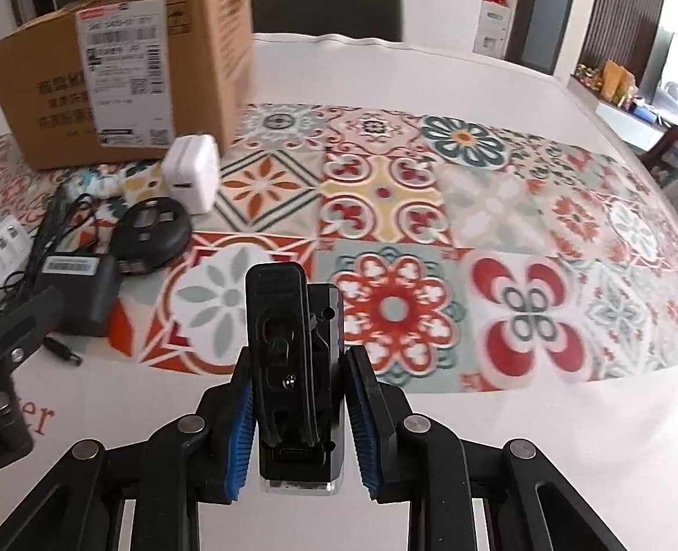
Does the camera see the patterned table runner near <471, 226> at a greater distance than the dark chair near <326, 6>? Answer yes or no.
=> no
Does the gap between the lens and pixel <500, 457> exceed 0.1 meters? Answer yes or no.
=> no
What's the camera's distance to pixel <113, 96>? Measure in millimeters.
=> 209 millimeters
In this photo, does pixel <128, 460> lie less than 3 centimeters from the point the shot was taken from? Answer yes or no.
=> no
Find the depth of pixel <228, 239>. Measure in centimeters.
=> 22.3 centimeters
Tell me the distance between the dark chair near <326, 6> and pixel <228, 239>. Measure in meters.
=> 0.676 meters
